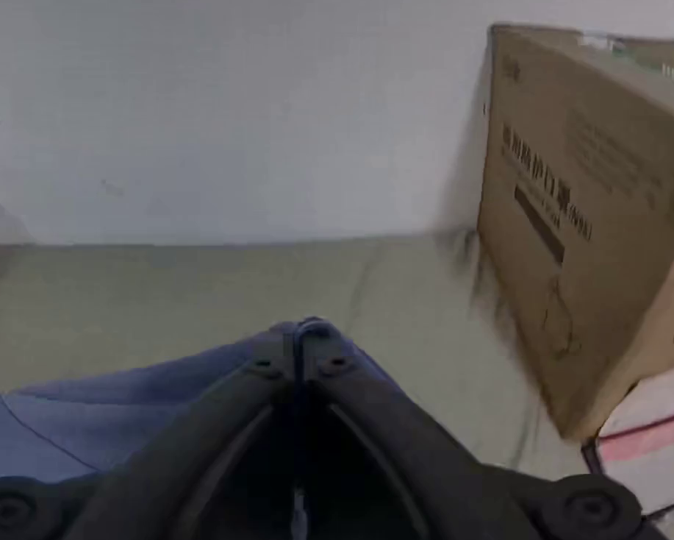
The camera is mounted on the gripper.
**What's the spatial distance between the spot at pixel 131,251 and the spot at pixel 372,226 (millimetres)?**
634 millimetres.

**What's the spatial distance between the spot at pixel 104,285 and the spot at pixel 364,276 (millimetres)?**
613 millimetres.

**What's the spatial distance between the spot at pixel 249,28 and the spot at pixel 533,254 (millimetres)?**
702 millimetres.

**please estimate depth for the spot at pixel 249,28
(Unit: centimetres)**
72.1 centimetres.

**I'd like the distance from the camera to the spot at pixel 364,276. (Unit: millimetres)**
919 millimetres.

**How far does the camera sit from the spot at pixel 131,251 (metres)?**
1.021 metres.

